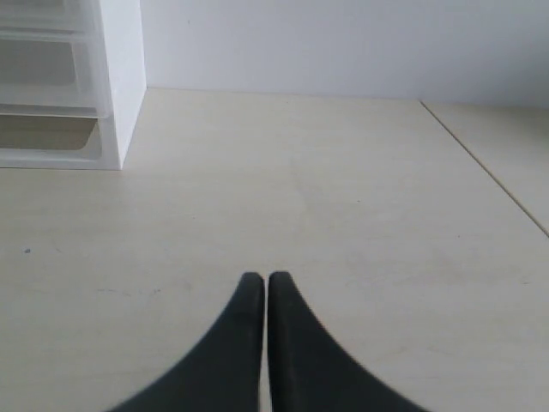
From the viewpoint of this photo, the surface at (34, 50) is 39.5 cm away.
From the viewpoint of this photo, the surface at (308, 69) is 68.1 cm away.
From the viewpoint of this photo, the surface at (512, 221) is 48.3 cm away.
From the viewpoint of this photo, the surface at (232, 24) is 61.4 cm away.
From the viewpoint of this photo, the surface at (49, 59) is 40.3 cm away.
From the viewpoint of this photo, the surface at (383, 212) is 46.7 cm away.
